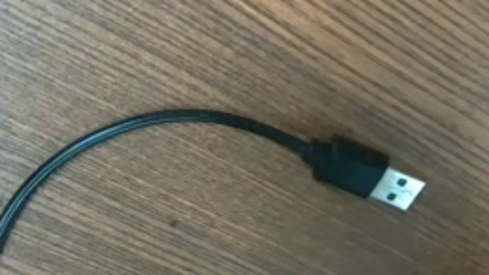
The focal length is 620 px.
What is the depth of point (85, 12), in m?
0.157
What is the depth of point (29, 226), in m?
0.165
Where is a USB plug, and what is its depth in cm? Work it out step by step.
Location: (348, 164)
Opposite edges: (356, 194), (372, 149)
Size in the image = √((372 − 356)² + (194 − 149)²) = 48 px
True size ≈ 1.4 cm
Distance from the camera = focal length × true size ÷ size in the image = 620 × 1.4 ÷ 48 = 18.1 cm
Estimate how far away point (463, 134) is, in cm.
18.7
